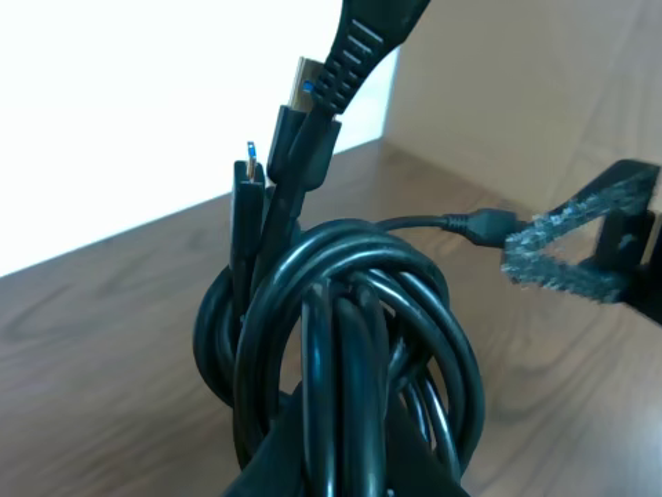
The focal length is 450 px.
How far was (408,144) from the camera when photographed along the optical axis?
1.021m

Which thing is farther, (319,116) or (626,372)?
(626,372)

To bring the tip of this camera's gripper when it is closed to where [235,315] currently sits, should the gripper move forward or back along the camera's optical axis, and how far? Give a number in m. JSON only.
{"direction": "forward", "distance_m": 0.044}

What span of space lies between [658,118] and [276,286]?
81.2 centimetres

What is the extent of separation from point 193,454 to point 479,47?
82.1cm

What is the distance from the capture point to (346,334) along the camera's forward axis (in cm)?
7.9

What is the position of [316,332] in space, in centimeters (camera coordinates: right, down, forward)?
(-0.3, 1.5, 8.0)

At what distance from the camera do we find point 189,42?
614mm

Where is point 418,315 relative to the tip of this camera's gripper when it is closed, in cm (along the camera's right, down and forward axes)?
(2.2, -1.5, 2.9)

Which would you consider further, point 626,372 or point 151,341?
point 626,372

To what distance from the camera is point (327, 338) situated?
7.9 cm

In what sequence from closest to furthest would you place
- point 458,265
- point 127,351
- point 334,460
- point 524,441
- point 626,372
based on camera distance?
point 334,460
point 524,441
point 127,351
point 626,372
point 458,265

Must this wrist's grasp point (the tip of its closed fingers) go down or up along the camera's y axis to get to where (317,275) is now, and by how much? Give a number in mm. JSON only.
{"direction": "up", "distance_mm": 27}

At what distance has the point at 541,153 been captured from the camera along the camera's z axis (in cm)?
82.9

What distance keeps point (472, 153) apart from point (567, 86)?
8.64 inches

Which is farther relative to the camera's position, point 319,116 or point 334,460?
point 319,116

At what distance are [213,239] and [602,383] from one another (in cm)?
56.7

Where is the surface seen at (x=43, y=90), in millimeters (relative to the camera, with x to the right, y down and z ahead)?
(-325, -179, 515)

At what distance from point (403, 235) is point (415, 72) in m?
0.410

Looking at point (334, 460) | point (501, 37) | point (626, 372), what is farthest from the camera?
point (501, 37)

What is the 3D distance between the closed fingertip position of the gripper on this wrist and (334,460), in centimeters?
3.5

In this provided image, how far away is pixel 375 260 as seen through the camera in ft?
0.398

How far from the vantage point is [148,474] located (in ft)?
1.322

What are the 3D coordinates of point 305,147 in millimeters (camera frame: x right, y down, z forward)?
(-6, -26, 115)

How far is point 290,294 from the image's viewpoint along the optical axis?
0.116 meters

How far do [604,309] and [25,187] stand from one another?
31.82 inches

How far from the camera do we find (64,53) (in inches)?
20.18
